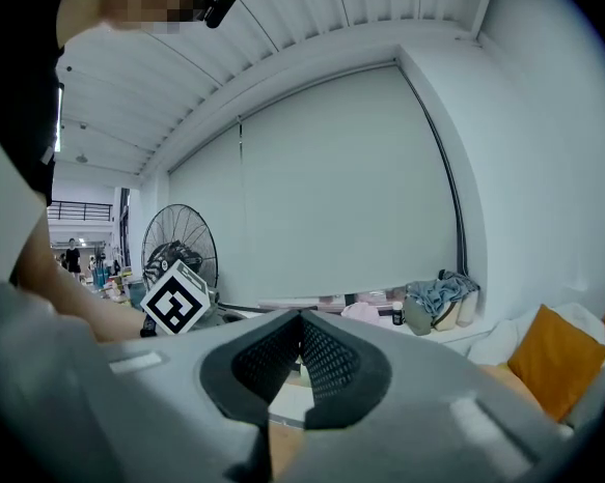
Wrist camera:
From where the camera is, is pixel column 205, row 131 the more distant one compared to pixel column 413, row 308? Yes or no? yes
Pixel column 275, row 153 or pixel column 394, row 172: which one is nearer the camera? pixel column 394, row 172
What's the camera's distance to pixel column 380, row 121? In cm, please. 93.6 cm
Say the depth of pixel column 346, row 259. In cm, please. 110.1 cm
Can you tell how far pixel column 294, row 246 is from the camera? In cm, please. 124.0 cm
